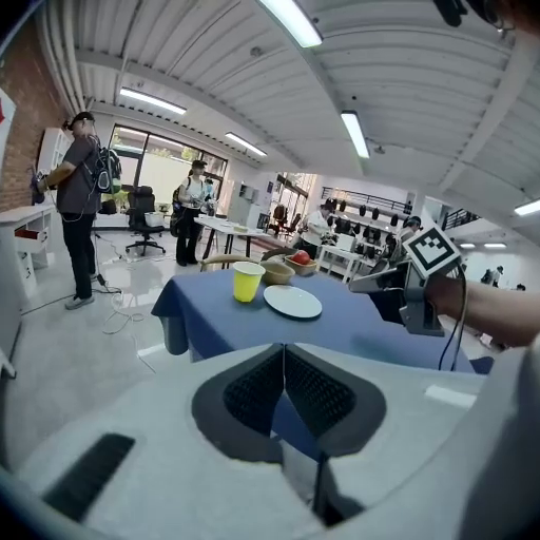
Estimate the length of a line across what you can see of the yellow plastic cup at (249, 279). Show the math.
True span: about 9.6 cm
Endpoints: (249, 262), (249, 302)
Span in the image = 302 - 262 = 40 px
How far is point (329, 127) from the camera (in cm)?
229.1
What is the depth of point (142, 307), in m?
1.16
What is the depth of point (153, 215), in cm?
212.8
